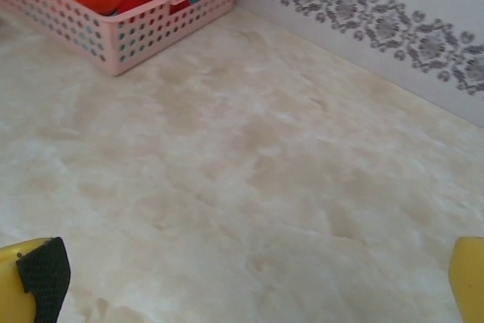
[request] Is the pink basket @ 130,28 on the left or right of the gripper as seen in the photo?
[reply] left
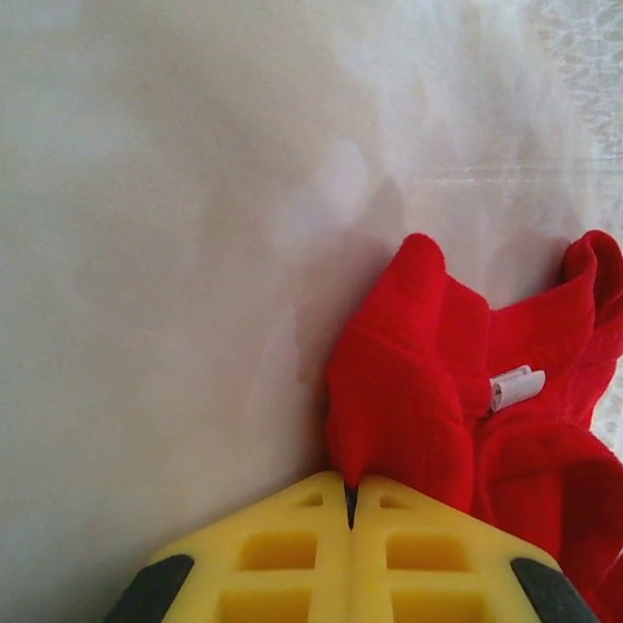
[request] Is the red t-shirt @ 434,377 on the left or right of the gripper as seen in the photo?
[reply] right
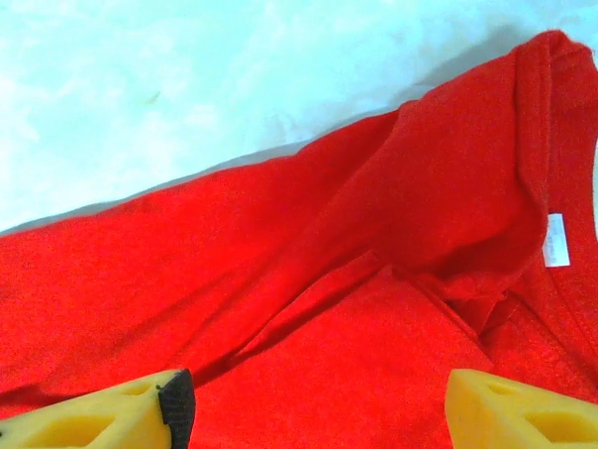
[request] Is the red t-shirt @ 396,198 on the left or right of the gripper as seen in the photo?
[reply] right
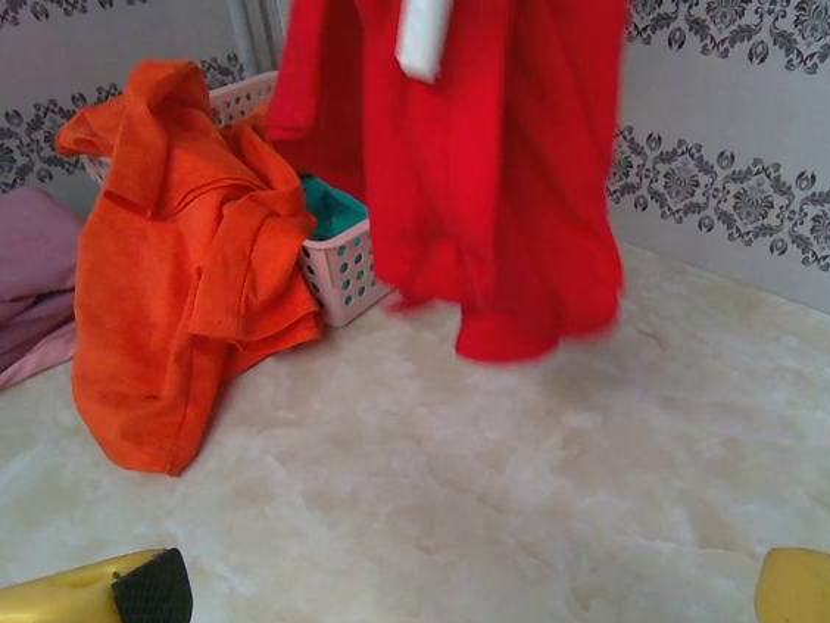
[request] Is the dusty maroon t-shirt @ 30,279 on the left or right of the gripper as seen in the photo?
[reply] left
